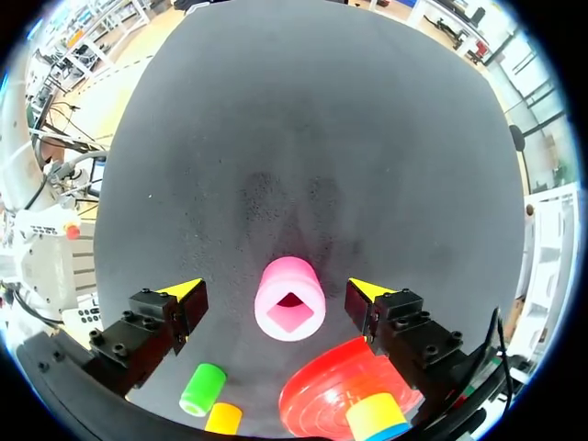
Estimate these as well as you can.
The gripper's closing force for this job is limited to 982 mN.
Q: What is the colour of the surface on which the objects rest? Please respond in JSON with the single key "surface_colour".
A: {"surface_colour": "dark grey"}
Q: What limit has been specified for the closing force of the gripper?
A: The closing force of the gripper is limited to 982 mN.
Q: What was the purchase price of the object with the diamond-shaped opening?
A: The price of that object cannot be determined from the photo.
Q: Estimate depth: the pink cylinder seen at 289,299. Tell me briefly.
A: It's about 8.8 centimeters away.
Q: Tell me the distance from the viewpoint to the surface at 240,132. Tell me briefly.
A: Roughly 14.4 centimeters.
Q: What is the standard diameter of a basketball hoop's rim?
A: The rim of a standard basketball hoop has an inside diameter of 18 inches, or approximately 46 centimetres.
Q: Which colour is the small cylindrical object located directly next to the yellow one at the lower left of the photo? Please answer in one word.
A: Green
